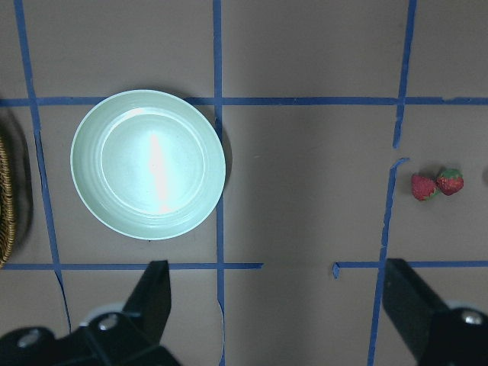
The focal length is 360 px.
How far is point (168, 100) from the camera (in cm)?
44.2
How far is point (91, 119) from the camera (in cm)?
44.3
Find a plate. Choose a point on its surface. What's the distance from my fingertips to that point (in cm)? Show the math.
Where the fingertips would meet: at (275, 268), depth ~ 15.9 cm
Plate: at (148, 162), depth ~ 47.6 cm
Ahead = object depth - fingertip depth = 47.6 - 15.9 = 31.7 cm
Right of the fingertips ~ -14.8 cm
Down from the fingertips ~ -6.5 cm
Total distance = sqrt(ahead**2 + right**2 + down**2) = sqrt(31.7**2 + (-14.8)**2 + (-6.5)**2) = 35.6 cm
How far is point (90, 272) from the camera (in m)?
0.52
